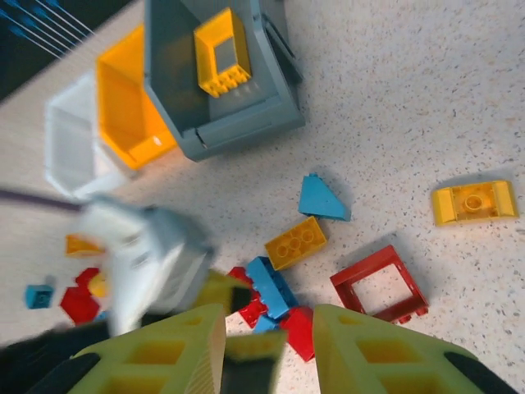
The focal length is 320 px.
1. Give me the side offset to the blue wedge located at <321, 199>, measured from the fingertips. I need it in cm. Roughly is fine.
6 cm to the right
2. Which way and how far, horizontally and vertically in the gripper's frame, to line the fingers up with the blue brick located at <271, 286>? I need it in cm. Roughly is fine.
1 cm to the right, 15 cm down
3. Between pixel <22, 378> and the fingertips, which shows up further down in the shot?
Pixel <22, 378>
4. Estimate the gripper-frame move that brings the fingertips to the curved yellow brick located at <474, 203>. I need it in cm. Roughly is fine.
18 cm to the right, 5 cm down, 17 cm forward
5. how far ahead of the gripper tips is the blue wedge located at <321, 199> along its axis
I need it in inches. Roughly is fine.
9 in
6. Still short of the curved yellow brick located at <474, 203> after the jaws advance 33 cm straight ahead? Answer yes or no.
No
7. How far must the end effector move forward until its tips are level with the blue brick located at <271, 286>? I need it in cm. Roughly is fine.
19 cm
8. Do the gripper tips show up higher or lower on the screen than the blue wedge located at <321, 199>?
Lower
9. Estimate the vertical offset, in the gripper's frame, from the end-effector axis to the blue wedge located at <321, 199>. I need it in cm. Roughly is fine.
7 cm down
